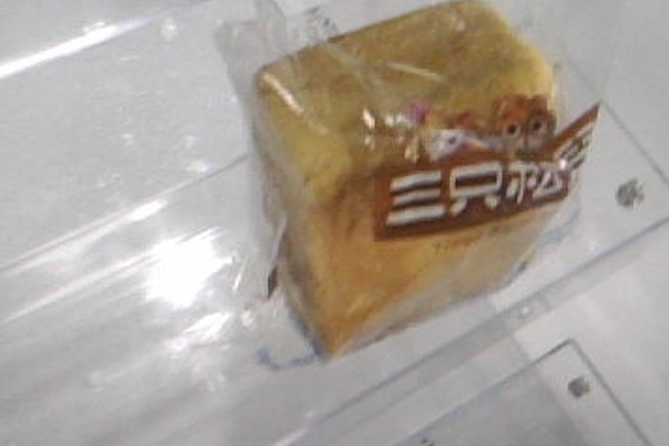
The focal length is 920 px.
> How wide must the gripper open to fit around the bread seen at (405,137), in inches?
approx. 2.8 in
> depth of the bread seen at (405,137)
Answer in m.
approx. 0.206 m
